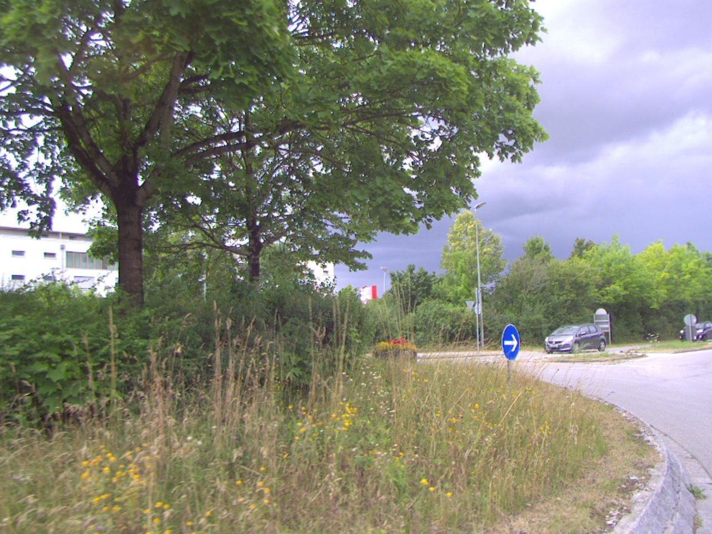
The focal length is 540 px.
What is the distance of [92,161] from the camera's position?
654 cm

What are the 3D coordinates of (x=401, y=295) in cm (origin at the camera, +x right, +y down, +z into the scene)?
(297, 179, 3492)

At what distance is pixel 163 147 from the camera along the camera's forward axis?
621 cm

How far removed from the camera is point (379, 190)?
4.74 metres

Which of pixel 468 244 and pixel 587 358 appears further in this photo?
pixel 468 244

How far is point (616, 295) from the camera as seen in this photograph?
41920 mm

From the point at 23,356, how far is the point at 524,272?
35689 millimetres

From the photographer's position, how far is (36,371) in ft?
14.4

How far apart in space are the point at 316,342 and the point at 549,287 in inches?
1233

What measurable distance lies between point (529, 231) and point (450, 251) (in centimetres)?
1084

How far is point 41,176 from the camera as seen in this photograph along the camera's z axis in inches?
314

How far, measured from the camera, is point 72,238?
68.0 meters

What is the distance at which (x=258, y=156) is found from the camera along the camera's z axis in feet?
16.1

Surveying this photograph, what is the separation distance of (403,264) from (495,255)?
266 inches

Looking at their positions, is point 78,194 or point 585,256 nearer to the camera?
point 78,194

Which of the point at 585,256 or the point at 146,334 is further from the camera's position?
the point at 585,256

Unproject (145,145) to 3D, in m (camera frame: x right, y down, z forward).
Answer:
(-2.16, -1.19, 5.50)

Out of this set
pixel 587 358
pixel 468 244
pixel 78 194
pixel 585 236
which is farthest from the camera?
pixel 585 236

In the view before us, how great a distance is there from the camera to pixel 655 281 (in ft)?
158

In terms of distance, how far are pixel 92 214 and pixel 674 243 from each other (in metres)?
46.7

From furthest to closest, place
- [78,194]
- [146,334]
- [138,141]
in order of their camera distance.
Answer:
1. [78,194]
2. [138,141]
3. [146,334]

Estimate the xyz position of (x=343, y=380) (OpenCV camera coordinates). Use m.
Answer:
(-0.17, 1.45, 7.07)

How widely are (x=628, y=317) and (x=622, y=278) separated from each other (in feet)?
14.8
